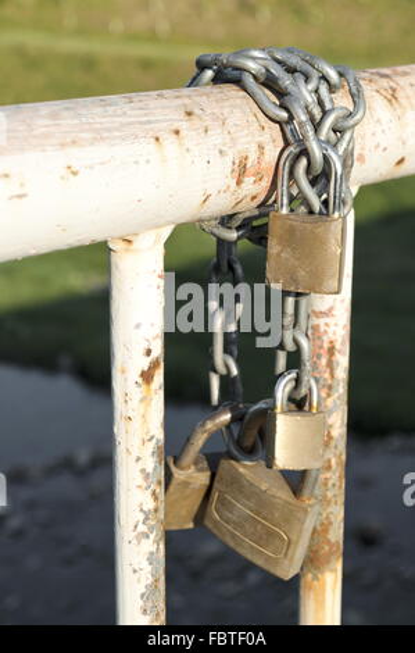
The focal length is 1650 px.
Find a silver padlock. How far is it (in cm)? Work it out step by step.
Pixel: (294, 430)
Endpoints: (292, 370), (296, 468)
Size in the image = √((296 − 292)² + (468 − 370)²) = 98 px
Actual size ≈ 7.5 cm
Depth = focal length × actual size ÷ size in the image = 1650 × 7.5 ÷ 98 = 126.3 cm
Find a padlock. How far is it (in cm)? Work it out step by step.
Pixel: (263, 514)
Endpoints: (218, 470), (304, 555)
Size in the image = √((304 − 218)² + (555 − 470)²) = 121 px
Actual size ≈ 9.9 cm
Depth = focal length × actual size ÷ size in the image = 1650 × 9.9 ÷ 121 = 135.0 cm
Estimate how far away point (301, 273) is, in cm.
120.6
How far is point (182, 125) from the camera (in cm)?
110.4
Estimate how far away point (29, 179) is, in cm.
102.0
